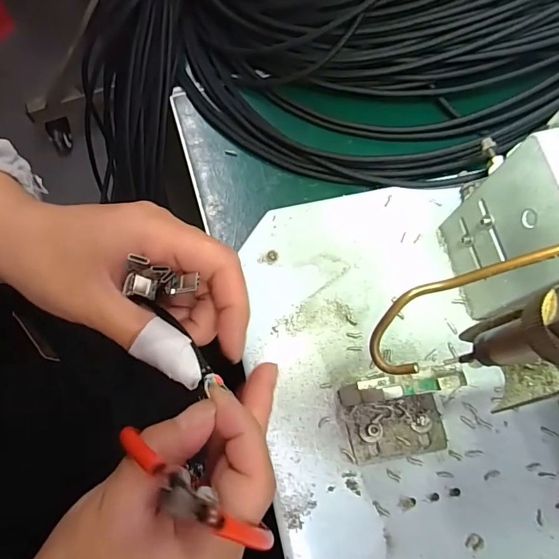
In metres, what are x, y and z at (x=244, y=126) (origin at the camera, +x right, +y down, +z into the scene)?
(-0.026, -0.104, 0.298)

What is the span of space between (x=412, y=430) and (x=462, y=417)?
0.097ft

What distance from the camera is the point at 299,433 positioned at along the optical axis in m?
0.219

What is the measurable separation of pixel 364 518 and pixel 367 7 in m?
0.283

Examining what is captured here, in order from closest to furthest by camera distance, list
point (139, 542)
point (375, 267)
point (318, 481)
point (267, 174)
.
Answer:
point (139, 542) < point (318, 481) < point (375, 267) < point (267, 174)

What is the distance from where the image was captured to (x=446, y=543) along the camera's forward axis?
0.686ft

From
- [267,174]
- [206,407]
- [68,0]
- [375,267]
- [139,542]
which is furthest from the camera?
[68,0]

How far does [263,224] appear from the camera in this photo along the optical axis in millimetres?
260

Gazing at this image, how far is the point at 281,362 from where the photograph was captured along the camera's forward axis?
231mm

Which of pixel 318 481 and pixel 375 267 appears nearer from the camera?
pixel 318 481

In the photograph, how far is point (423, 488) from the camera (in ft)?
0.712

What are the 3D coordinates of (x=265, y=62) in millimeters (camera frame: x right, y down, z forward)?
(-11, -146, 300)

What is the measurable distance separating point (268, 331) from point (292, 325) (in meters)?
0.015

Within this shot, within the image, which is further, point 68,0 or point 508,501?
point 68,0

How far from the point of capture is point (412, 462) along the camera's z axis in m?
0.221

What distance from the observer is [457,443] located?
0.744 feet

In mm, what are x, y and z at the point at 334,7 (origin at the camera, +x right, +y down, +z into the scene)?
(32, -164, 276)

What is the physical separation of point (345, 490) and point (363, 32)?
27.0 cm

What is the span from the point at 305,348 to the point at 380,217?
0.315 ft

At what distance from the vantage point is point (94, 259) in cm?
16.4

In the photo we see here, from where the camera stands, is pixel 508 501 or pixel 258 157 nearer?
pixel 508 501

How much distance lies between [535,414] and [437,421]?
5.4 centimetres

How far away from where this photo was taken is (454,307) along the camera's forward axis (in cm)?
25.4
